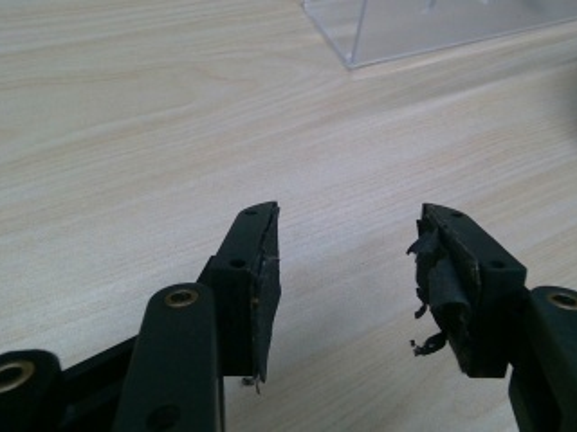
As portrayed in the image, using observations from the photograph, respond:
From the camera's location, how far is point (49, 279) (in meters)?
0.138

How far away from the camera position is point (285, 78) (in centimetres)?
19.9

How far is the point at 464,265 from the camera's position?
0.079 m

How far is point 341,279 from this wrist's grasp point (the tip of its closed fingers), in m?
0.036

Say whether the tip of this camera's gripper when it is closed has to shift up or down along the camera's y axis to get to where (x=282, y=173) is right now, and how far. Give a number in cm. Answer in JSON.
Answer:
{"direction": "up", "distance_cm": 2.5}

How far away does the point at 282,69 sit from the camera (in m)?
0.203

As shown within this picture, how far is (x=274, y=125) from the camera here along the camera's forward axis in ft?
0.597

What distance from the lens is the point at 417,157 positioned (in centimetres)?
17.7

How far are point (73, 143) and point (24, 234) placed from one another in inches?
1.75

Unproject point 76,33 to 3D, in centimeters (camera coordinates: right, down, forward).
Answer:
(-10.9, -9.5, 20.8)

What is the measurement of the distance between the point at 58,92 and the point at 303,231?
13.1 cm

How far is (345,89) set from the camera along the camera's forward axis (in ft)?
0.649

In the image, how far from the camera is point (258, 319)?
7.7 cm

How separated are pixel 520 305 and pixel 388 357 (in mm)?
67

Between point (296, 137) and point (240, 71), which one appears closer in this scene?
point (296, 137)

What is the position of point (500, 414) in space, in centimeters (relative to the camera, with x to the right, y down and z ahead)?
(6.9, 6.5, 12.1)

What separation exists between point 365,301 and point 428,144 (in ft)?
0.283

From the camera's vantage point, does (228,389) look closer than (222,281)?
No

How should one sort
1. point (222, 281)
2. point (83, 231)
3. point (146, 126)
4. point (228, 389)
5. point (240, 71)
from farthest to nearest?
point (240, 71), point (146, 126), point (83, 231), point (228, 389), point (222, 281)

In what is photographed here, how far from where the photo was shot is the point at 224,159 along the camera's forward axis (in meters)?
0.170

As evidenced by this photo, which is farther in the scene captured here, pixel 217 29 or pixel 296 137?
pixel 217 29

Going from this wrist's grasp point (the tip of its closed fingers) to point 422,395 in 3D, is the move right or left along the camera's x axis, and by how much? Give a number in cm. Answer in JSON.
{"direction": "right", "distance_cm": 2.5}

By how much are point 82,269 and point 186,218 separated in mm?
39

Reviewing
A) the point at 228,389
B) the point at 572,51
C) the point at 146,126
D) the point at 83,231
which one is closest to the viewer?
the point at 228,389

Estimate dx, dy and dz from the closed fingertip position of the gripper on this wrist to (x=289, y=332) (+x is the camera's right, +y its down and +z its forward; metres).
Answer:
(-0.018, 0.033, 0.021)

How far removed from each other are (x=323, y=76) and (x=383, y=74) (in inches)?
1.29

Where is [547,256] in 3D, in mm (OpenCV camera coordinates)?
(106, 17, 153)
